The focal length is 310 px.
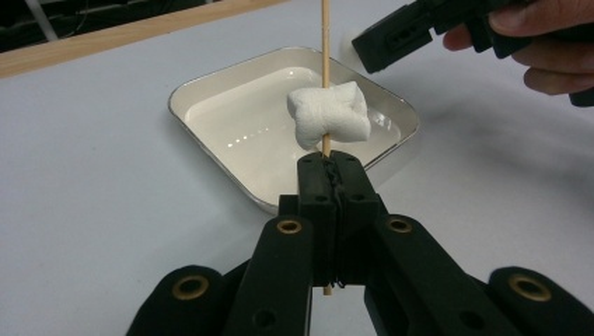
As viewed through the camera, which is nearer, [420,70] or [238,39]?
[420,70]

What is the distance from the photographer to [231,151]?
8.58 inches

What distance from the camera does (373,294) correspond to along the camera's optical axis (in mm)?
74

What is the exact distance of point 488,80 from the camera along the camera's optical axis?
0.307 meters

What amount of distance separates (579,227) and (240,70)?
0.271 metres

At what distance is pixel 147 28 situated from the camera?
38.3 cm

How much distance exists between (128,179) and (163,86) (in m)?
0.108

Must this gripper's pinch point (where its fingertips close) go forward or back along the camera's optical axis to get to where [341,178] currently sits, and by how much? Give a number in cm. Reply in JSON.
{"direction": "back", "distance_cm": 2.7}

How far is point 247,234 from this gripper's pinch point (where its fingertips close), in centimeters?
8.0

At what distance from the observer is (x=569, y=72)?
175 mm

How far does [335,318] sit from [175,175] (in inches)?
5.24

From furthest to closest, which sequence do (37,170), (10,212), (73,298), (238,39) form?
(238,39), (37,170), (10,212), (73,298)

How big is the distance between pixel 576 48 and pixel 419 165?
106 mm

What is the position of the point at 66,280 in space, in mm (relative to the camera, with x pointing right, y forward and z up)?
(-117, 154, -57)

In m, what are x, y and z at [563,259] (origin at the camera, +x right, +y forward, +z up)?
(0.157, 0.177, -0.054)

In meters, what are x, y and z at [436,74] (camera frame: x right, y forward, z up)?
(0.142, 0.308, 0.095)

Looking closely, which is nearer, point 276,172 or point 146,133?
point 276,172

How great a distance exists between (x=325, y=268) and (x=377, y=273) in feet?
0.045

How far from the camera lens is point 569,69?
17.4 cm

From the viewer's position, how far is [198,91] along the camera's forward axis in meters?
0.248

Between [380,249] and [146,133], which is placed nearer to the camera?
[380,249]

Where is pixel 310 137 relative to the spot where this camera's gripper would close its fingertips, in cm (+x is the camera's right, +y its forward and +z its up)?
(-0.4, 0.6, 1.9)

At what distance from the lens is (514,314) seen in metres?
0.050

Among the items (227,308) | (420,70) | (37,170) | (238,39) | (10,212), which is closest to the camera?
(227,308)

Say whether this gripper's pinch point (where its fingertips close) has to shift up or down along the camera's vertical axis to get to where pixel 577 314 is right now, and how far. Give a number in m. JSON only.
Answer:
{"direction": "down", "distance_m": 0.016}

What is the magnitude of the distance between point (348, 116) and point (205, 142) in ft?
0.452

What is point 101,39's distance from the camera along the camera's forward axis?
1.174 ft
